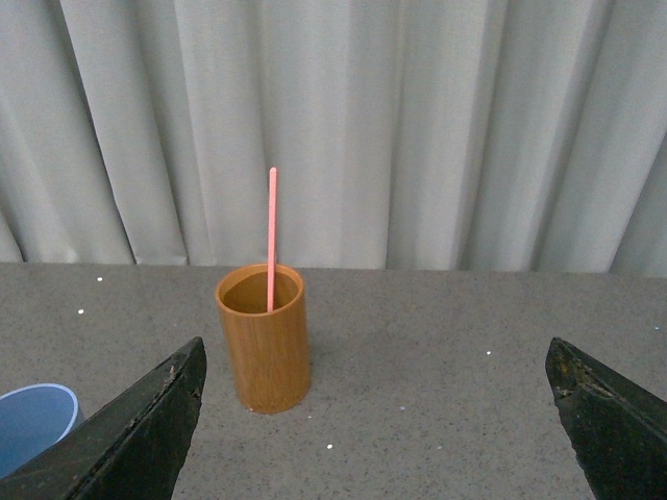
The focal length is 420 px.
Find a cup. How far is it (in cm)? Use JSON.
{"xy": [267, 343], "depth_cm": 36.6}
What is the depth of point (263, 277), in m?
0.422
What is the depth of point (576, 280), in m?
0.625
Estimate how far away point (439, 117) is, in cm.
55.0
